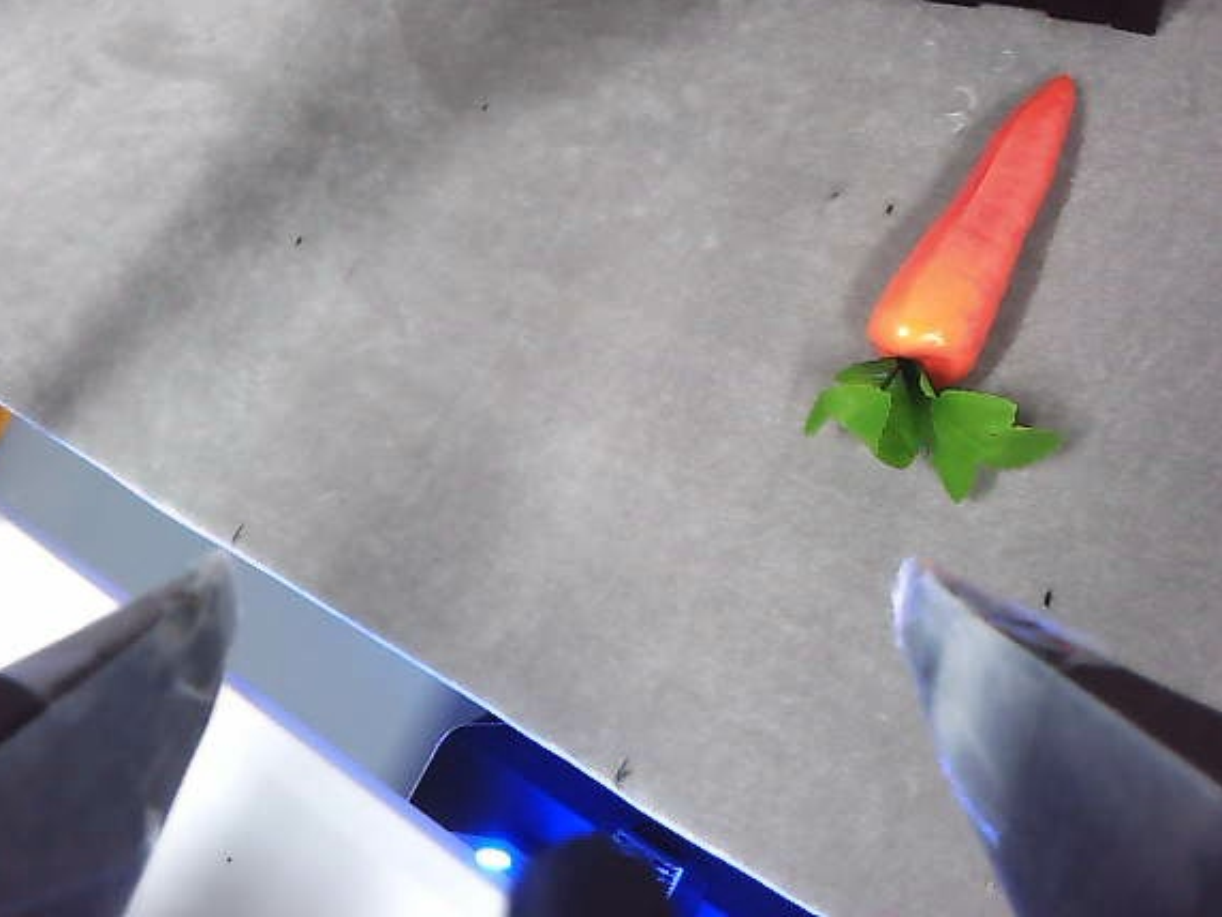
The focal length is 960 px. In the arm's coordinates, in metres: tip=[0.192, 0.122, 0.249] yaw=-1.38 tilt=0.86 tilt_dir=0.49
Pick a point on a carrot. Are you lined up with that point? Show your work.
Carrot: at (934, 313)
Spot straight below the gripper: (786, 754)
Gap right in the picture ≈ 0.069 m
Gap up in the picture ≈ 0.141 m
Picture right, in the arm's axes = (cos(yaw), sin(yaw)) = (cos(-1.38), sin(-1.38)) = (0.190, -0.982)
Picture up, in the arm's axes = (-sin(yaw), cos(yaw)) = (0.982, 0.190)
Move = gap right × picture right + gap up × picture up = 0.069 × (0.190, -0.982) + 0.141 × (0.982, 0.190) = (0.152, -0.041) m
Target = tip + move = (0.192, 0.122) + (0.152, -0.041) = (0.344, 0.081) m
Distance to move = √(0.152² + (-0.041)²) = 0.157 m
Lined up (within 0.02 m)? 0.157 ≥ 0.02, so no
